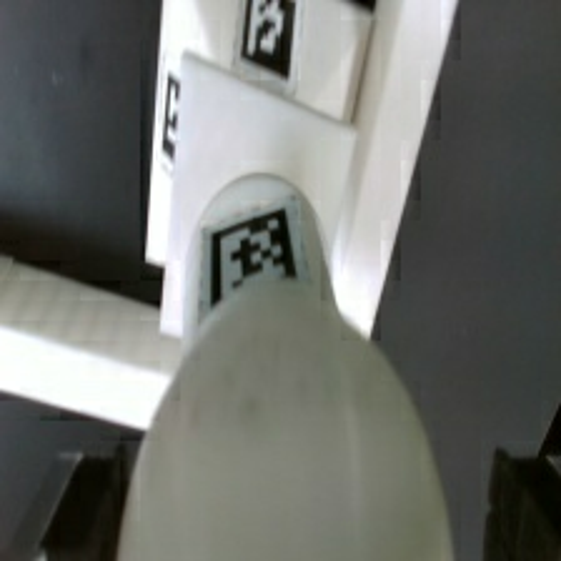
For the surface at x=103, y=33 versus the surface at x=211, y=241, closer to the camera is the surface at x=211, y=241.
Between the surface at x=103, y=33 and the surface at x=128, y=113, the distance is 21 millimetres.
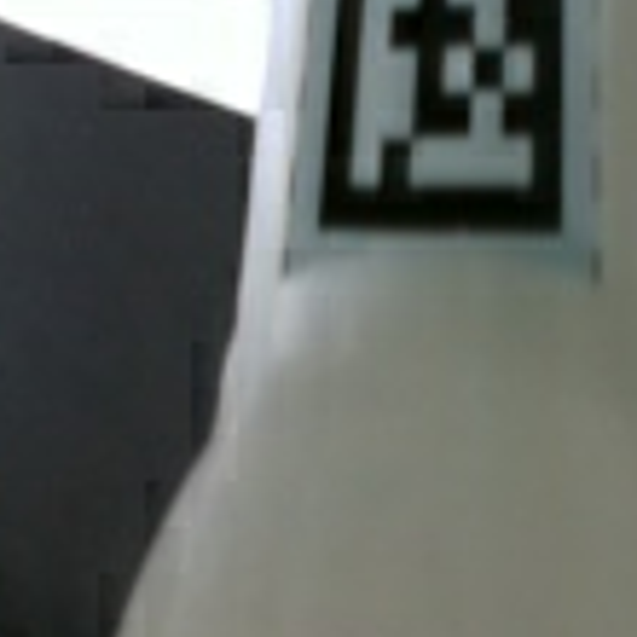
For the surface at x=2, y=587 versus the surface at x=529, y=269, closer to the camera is the surface at x=529, y=269.
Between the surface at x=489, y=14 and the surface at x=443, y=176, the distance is 10 millimetres.
